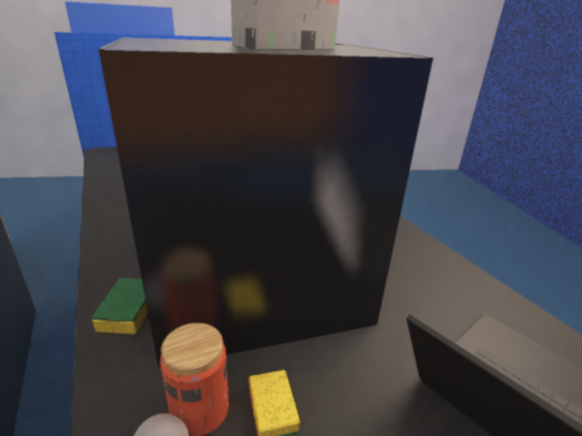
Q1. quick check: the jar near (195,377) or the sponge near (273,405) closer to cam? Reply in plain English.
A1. The nearer one is the jar.

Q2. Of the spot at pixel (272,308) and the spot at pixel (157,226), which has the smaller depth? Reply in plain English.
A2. It's the spot at pixel (157,226).

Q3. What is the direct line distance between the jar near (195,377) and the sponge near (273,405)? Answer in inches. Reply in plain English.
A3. Roughly 5.2 in in a straight line.

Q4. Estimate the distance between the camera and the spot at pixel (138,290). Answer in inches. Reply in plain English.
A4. 26.8 in or so.

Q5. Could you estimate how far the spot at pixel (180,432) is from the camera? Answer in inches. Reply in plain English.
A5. 16.9 in, roughly.

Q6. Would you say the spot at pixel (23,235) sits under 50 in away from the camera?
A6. no

